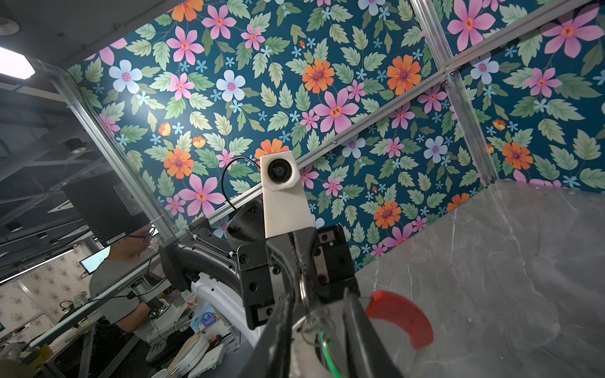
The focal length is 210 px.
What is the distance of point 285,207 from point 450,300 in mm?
460

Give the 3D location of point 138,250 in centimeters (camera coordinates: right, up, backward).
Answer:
(-65.6, -23.4, -77.8)

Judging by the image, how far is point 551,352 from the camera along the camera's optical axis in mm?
310

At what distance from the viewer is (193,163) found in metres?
0.673

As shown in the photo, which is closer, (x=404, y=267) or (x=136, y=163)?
(x=404, y=267)

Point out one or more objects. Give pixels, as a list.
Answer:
- seated person (131, 261)
- green tag (325, 351)

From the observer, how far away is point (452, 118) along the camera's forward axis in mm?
745

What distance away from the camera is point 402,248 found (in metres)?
0.679

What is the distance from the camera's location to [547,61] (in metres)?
0.469

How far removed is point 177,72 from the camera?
2.087ft

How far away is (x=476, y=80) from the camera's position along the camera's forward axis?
25.40 inches

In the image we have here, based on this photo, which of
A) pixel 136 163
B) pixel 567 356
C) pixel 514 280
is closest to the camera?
pixel 567 356

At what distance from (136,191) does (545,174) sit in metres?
1.183

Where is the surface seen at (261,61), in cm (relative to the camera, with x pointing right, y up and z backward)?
(-17.2, 35.0, -65.7)

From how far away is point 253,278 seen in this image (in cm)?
18.5

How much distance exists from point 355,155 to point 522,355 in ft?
1.825

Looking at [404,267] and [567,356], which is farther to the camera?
[404,267]

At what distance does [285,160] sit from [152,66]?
0.689 metres
